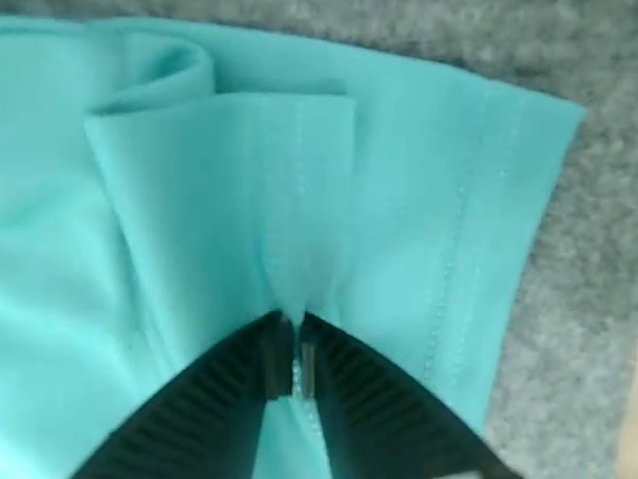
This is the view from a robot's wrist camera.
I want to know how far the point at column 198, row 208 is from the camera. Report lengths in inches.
4.5 inches.
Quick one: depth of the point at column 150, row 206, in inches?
4.4 inches.
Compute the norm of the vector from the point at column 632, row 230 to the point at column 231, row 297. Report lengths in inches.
3.7 inches.
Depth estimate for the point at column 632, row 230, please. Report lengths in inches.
5.0 inches.
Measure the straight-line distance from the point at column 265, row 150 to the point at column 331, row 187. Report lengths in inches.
0.6 inches.
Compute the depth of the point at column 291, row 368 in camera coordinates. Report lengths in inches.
4.8 inches.
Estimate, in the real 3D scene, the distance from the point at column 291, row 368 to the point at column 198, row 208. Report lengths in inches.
1.6 inches.
